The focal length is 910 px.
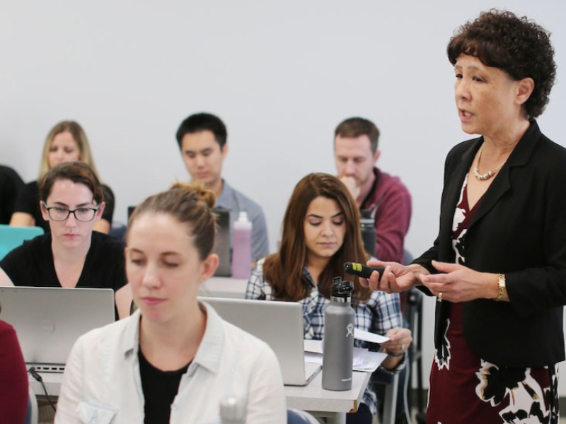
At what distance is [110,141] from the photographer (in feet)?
16.7

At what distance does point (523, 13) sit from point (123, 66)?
2.17m

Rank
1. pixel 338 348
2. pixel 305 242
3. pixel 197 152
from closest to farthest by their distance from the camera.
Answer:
pixel 338 348 → pixel 305 242 → pixel 197 152

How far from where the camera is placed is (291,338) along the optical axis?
2.40 m

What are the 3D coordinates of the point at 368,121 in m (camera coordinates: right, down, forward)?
(0.43, -0.45, 4.53)

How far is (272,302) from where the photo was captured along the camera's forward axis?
240 centimetres

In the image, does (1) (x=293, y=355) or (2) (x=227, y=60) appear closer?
(1) (x=293, y=355)

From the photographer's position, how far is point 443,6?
186 inches

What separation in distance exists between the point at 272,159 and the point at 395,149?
68 cm

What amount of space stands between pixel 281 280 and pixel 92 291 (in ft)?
2.59

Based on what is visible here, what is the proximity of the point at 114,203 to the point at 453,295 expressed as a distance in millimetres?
3053

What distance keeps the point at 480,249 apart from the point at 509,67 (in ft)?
1.32

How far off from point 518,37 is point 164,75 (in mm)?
3305

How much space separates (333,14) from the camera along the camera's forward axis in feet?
16.0

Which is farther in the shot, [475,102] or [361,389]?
[361,389]

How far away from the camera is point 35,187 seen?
4.65m

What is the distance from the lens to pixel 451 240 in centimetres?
212

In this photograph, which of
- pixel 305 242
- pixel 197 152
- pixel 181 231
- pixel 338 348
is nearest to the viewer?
pixel 181 231

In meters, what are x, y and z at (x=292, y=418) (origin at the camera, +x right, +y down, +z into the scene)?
(0.02, 0.45, 2.00)

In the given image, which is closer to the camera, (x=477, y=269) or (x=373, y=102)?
(x=477, y=269)

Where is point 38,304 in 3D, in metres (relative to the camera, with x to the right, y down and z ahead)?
(-0.68, 0.26, 2.54)

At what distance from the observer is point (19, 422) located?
6.58ft

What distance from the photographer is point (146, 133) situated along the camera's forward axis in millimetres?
5085
